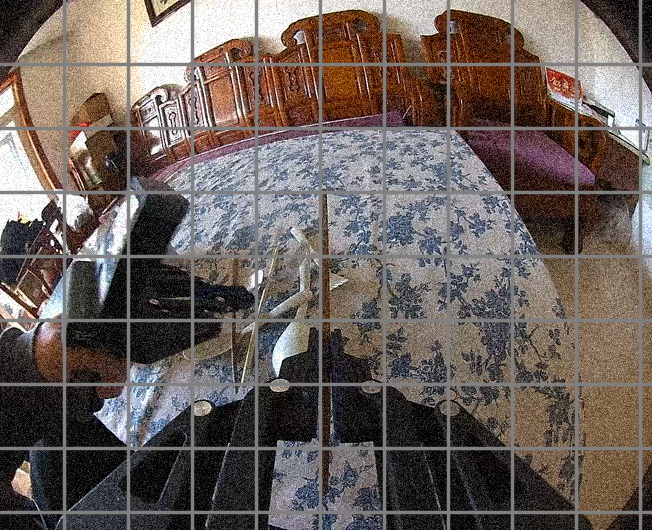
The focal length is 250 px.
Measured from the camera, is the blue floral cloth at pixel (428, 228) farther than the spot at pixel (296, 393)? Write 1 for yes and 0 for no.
1
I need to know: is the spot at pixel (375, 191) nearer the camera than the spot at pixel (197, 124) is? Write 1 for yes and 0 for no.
1
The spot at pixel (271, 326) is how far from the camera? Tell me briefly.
The depth of the spot at pixel (271, 326) is 0.26 m.
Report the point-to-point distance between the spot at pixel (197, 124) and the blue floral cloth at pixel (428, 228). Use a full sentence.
Going straight from the spot at pixel (197, 124) to the blue floral cloth at pixel (428, 228) covers 1.66 m.
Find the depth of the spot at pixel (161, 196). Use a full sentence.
The distance between the lens and the spot at pixel (161, 196) is 0.11 m.
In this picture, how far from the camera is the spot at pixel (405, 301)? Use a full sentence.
The spot at pixel (405, 301) is at a depth of 0.24 m.
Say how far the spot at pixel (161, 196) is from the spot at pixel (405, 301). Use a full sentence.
Measured in 3D, the distance from the spot at pixel (161, 196) to the spot at pixel (405, 301) is 0.23 m.
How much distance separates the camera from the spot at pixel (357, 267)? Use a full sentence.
Seen from the camera, the spot at pixel (357, 267) lies at a depth of 0.29 m.
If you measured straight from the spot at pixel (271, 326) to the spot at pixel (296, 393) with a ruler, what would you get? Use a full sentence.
The straight-line distance between the spot at pixel (271, 326) and the spot at pixel (296, 393) is 0.19 m.
